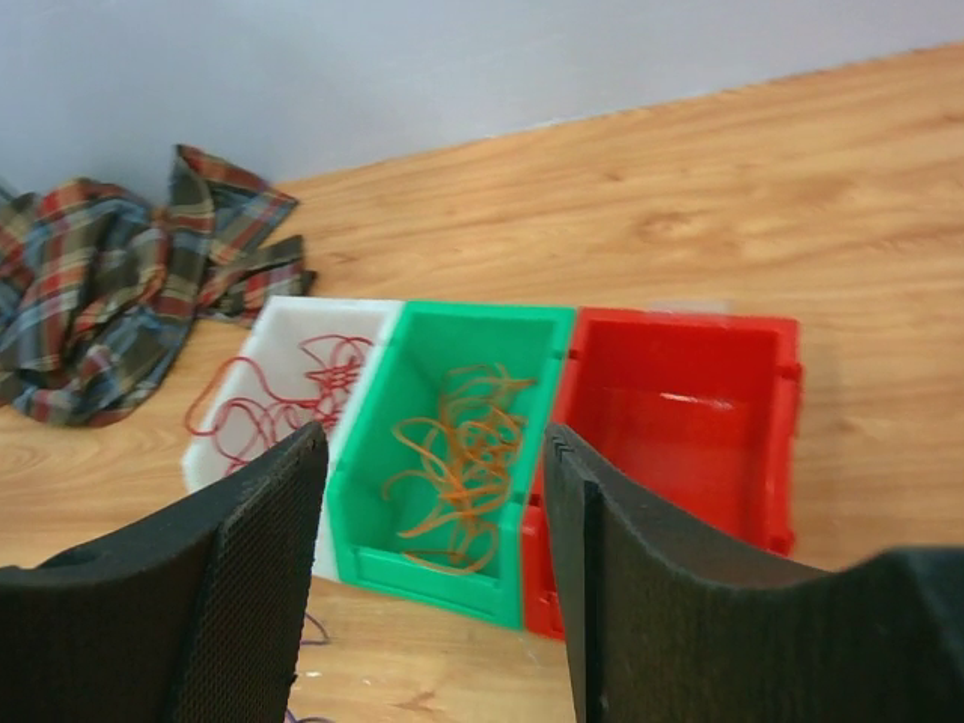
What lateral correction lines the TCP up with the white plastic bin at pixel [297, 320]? 4.7 in to the left.
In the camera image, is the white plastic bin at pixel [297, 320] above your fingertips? Yes.
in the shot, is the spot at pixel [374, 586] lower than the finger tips Yes.
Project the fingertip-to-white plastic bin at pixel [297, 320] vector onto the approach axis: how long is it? 10.0 in.
